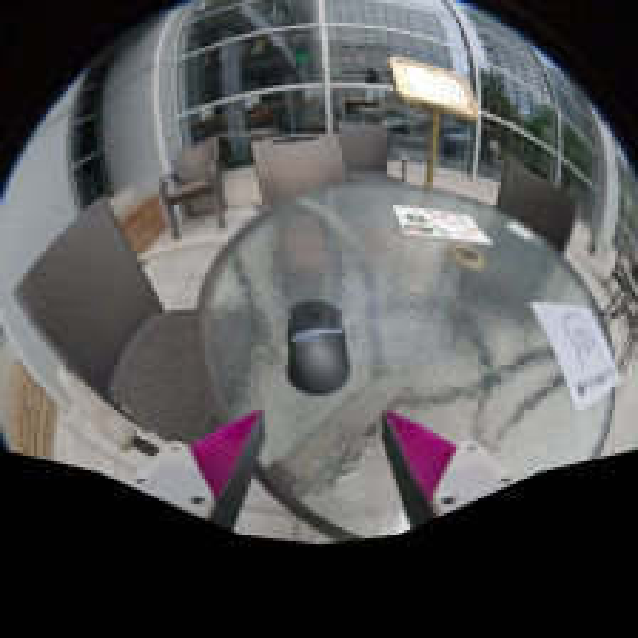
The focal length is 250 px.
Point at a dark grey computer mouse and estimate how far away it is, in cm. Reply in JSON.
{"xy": [314, 348], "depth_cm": 23.1}
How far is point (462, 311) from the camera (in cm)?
30.4
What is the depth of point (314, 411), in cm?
22.8
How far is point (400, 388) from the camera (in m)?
0.238
